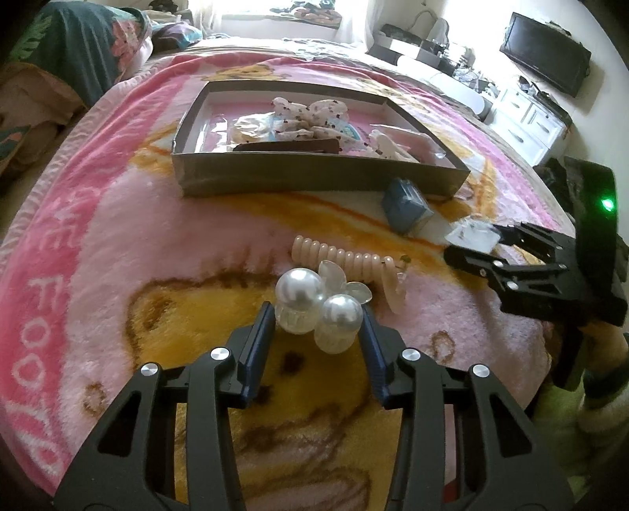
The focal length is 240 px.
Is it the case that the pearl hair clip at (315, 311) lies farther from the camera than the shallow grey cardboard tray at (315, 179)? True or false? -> false
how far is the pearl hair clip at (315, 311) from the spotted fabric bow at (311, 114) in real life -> ~22.0 centimetres
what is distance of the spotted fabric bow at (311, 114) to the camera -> Close to 23.7 centimetres.
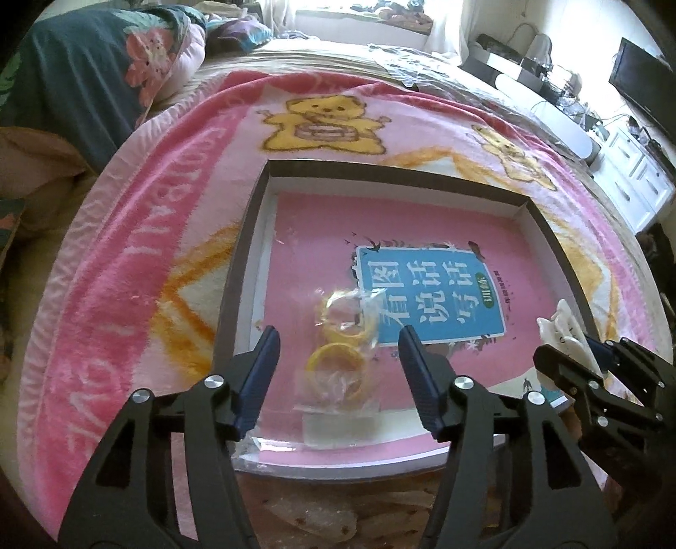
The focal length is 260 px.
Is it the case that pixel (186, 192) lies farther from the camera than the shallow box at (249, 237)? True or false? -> true
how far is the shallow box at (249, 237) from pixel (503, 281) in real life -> ~22.1 centimetres
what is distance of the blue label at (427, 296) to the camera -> Close to 18.9 centimetres.
